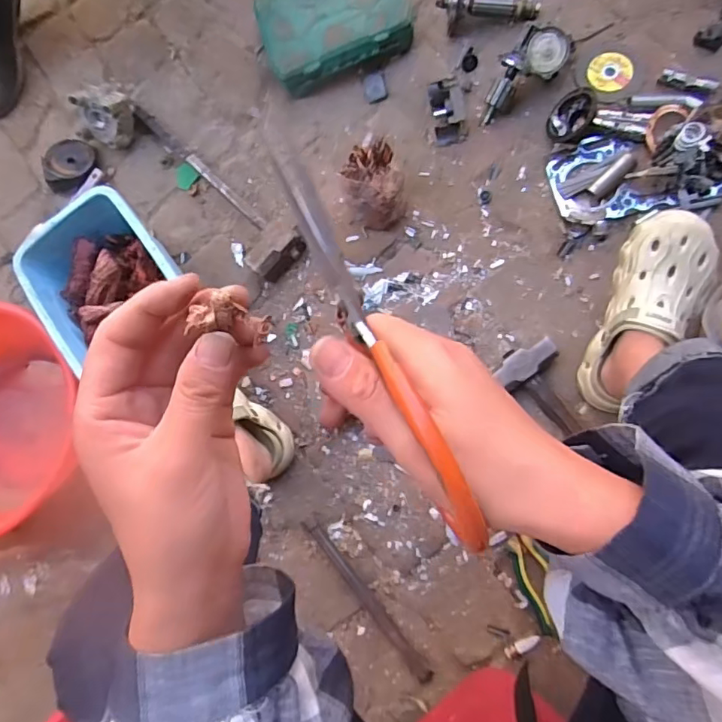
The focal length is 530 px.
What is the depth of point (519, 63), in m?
0.750
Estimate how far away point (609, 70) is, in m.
0.775
